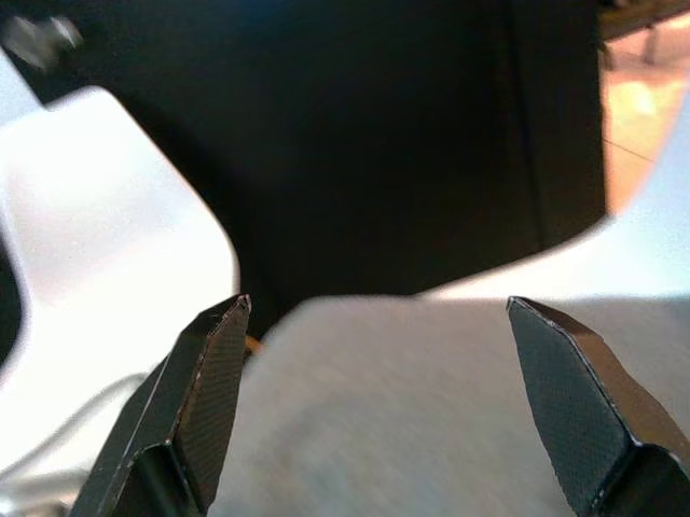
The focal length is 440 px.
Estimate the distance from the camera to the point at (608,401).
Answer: 73 millimetres
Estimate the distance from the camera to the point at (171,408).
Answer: 72 millimetres
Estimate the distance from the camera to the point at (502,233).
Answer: 919 millimetres
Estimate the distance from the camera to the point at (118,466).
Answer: 65 millimetres
